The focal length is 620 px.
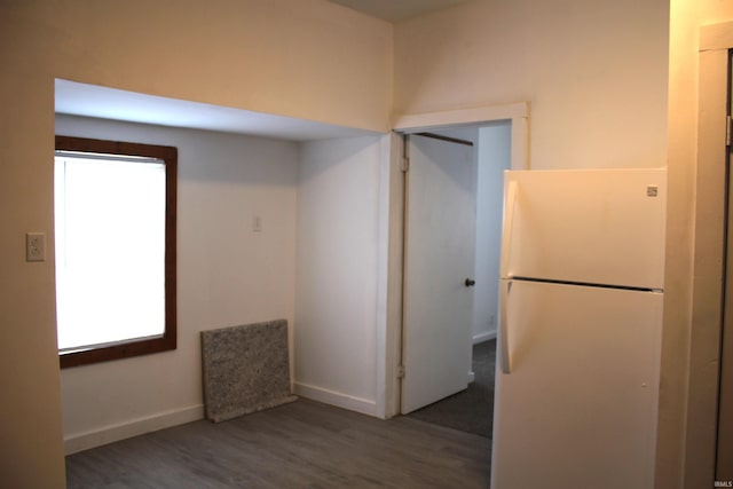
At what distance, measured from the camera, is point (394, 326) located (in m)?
4.23

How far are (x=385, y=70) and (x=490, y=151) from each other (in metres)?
2.77

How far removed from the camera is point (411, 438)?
386 centimetres

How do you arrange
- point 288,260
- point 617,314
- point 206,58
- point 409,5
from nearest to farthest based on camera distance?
point 617,314
point 206,58
point 409,5
point 288,260

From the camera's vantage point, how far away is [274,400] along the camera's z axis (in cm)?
446

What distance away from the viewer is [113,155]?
3633mm

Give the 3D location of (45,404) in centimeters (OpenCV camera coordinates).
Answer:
(-132, 66, 254)

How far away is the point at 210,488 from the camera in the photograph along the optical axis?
10.2ft

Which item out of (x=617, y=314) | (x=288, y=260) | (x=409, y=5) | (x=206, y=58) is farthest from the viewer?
(x=288, y=260)

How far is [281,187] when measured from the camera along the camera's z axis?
4.59 metres

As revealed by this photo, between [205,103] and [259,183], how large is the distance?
1380 millimetres

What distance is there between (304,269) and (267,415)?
3.57 ft

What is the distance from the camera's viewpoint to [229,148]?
13.9 feet

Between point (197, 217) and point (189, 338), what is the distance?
80cm

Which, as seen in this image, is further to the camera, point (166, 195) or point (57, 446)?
point (166, 195)

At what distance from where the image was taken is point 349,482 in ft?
10.5

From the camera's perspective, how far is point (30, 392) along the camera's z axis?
2.50m

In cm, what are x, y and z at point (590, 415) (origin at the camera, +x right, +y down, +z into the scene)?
(94, 71, 258)

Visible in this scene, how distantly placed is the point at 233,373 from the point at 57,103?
2.07 metres

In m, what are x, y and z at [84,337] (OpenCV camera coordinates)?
(-1.64, 0.54, 3.59)

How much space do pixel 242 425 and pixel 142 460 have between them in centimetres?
73

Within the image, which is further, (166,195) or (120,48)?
(166,195)

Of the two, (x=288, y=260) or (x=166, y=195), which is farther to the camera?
(x=288, y=260)
